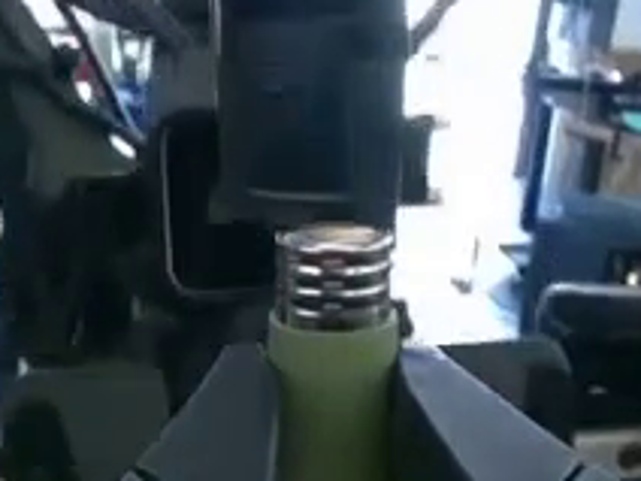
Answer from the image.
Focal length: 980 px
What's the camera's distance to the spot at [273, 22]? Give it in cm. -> 9.7 cm.
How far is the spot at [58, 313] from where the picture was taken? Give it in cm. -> 30.7 cm.
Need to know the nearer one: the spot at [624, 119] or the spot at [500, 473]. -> The spot at [500, 473].
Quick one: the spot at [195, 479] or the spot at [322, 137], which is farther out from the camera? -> The spot at [322, 137].
